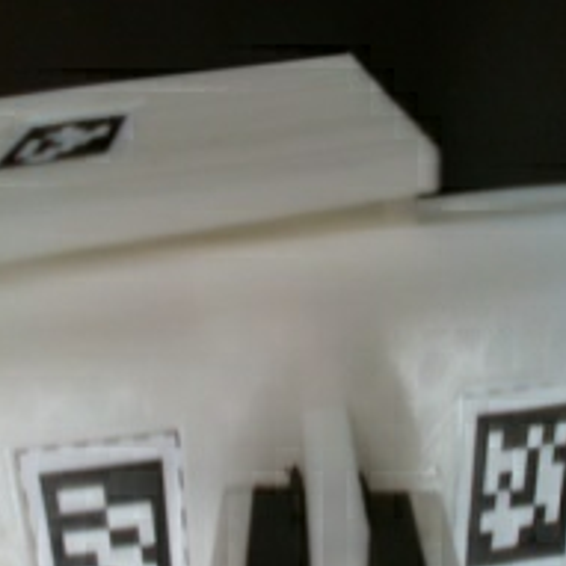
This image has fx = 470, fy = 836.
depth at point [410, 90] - 12.5 cm
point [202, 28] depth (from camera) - 11.7 cm
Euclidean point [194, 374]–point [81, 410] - 2.5 cm
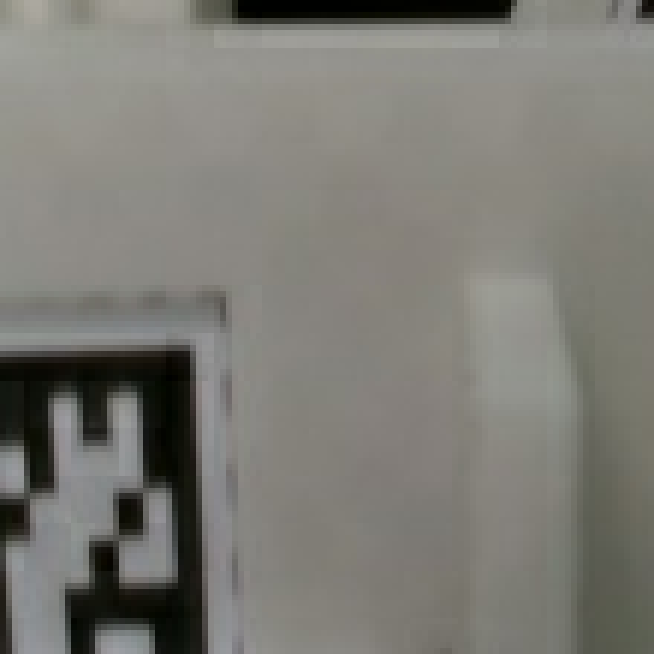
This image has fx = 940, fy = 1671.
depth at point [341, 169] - 7.4 cm
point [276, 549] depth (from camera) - 7.9 cm
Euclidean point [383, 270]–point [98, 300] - 2.2 cm
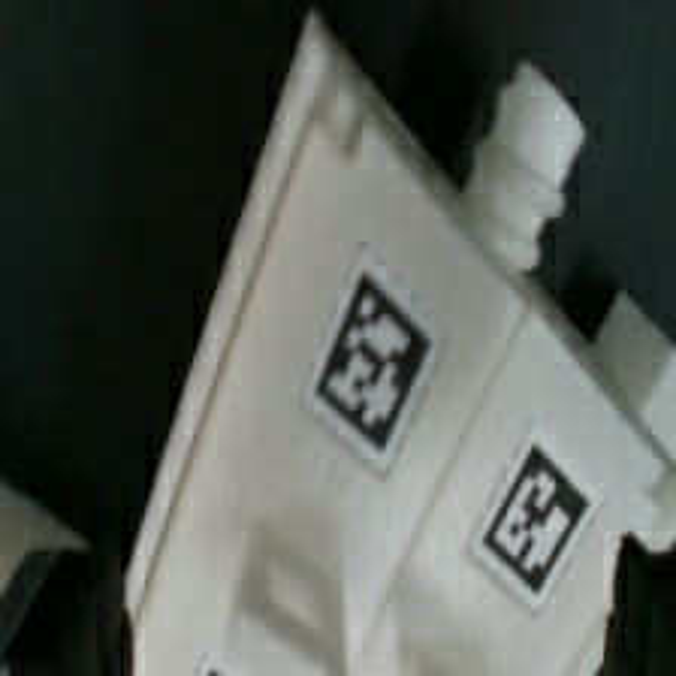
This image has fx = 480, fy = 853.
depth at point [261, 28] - 14.6 cm
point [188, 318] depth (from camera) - 16.6 cm
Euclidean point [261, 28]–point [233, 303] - 6.3 cm
